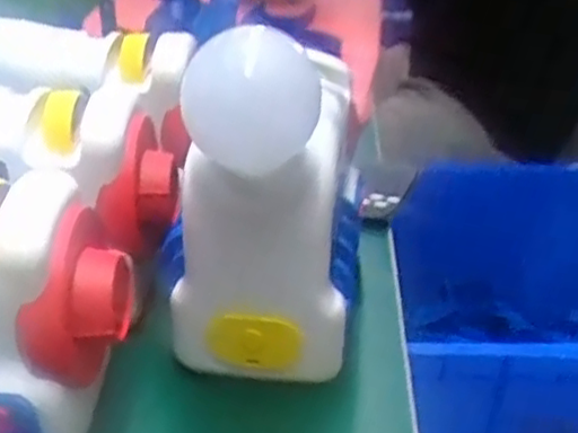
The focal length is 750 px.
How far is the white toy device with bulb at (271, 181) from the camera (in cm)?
39.8
